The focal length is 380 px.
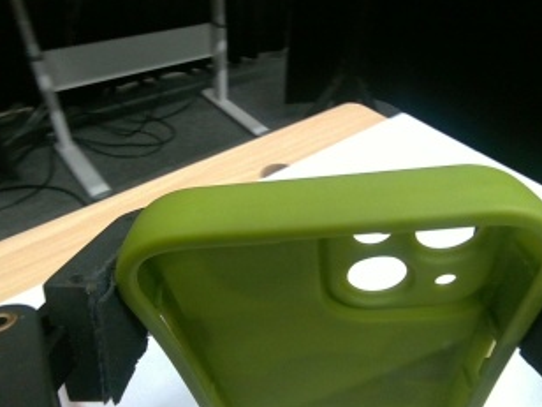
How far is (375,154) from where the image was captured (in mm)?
508

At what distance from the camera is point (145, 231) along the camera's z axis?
6.6 cm

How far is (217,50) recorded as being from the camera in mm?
1681

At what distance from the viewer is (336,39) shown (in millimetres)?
1510

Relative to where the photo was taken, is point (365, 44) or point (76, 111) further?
point (76, 111)

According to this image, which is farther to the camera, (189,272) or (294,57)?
(294,57)

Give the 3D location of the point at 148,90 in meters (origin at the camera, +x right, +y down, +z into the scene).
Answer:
(-0.609, -0.563, 1.920)

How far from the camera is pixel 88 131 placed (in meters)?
1.633

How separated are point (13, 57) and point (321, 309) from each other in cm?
183.5

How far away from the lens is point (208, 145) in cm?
162.2

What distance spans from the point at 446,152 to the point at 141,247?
1.750 feet

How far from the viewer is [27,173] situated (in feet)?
4.699

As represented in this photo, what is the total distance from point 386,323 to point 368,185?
37mm

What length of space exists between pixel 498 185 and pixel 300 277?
0.040 metres

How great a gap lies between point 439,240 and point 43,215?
1294mm

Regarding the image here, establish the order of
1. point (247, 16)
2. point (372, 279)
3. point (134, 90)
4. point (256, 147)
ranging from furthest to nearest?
point (247, 16)
point (134, 90)
point (256, 147)
point (372, 279)

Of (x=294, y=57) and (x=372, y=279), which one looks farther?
(x=294, y=57)

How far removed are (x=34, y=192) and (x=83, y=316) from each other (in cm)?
152.5

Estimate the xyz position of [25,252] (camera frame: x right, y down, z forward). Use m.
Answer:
(-0.238, 0.048, 0.377)

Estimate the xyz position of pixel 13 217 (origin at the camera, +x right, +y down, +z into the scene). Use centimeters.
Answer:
(-84.5, 4.6, 127.5)

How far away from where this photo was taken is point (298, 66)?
1.578 m

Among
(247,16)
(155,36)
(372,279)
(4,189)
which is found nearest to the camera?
(372,279)

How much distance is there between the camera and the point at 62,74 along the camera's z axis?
1.425m
